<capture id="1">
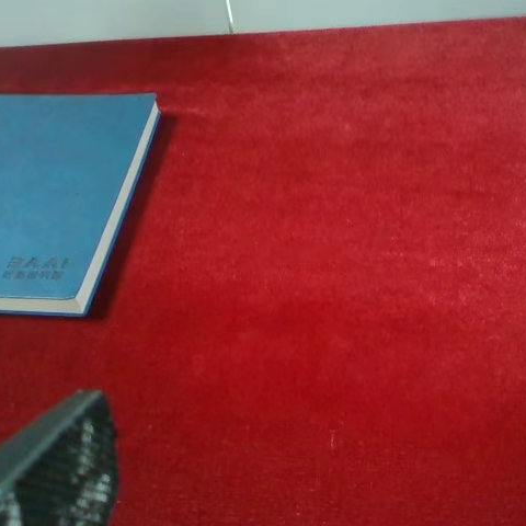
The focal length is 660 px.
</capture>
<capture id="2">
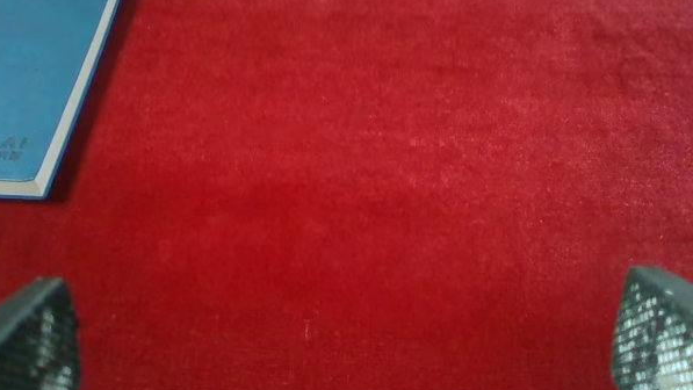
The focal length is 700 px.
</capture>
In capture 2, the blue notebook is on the left.
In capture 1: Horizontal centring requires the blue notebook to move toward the right.
